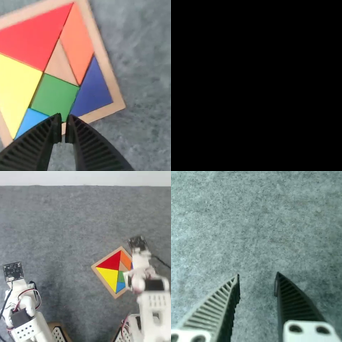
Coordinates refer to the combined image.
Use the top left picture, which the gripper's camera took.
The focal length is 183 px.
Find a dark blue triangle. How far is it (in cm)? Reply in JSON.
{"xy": [91, 92], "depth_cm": 17.9}
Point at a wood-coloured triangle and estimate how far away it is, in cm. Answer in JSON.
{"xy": [60, 67], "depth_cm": 17.3}
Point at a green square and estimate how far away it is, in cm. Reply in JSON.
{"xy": [55, 96], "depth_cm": 17.4}
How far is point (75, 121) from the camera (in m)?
0.120
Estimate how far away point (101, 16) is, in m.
0.178
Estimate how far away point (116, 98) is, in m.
0.180
